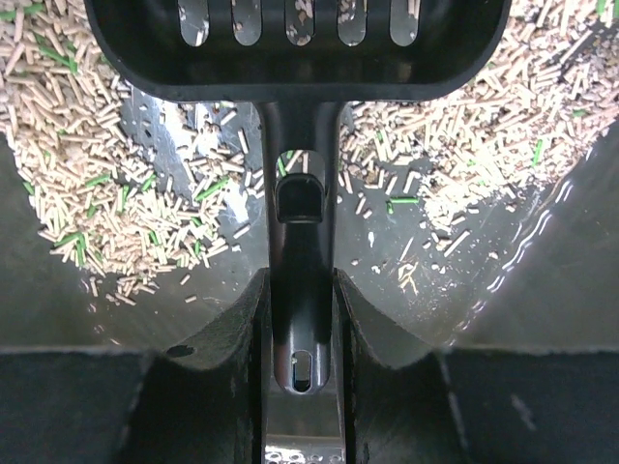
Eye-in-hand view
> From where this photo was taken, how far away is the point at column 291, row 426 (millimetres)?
Somewhere near 200 millimetres.
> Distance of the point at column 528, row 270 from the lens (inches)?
Around 7 inches.
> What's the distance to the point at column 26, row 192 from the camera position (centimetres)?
Estimated at 15 centimetres.
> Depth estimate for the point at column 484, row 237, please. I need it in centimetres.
19 centimetres.
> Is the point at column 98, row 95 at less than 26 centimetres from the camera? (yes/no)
Yes
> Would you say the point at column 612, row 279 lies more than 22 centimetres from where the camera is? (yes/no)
No
